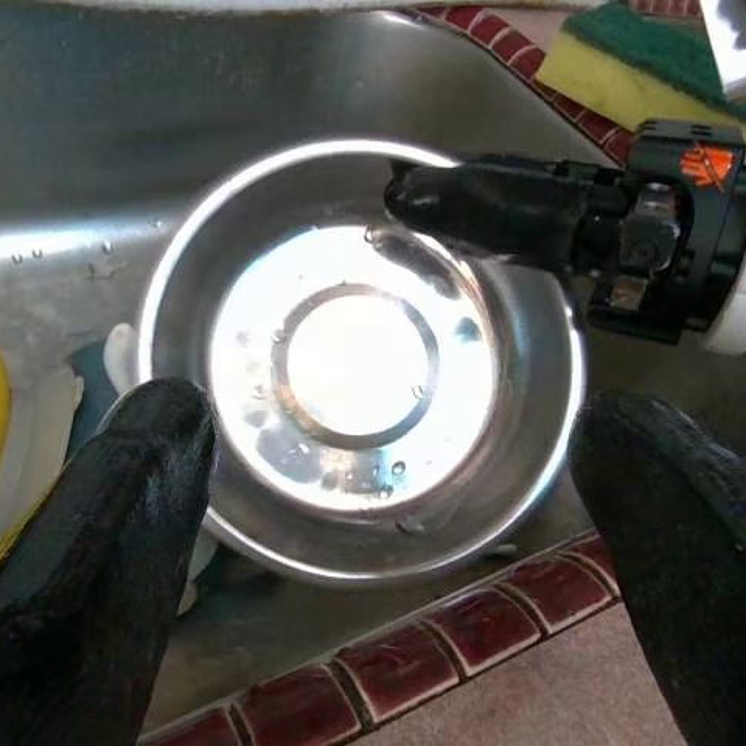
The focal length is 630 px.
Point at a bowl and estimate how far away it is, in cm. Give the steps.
Location: (392, 379)
Endpoints: (271, 156), (456, 565)
Size in the image = √((456 - 271)² + (565 - 156)²) = 449 px
True size ≈ 13.4 cm
Distance from the camera = focal length × true size / size in the image = 630 × 13.4 / 449 = 18.8 cm
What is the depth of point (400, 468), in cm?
20.1
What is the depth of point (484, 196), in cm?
18.8
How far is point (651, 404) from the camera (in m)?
0.089
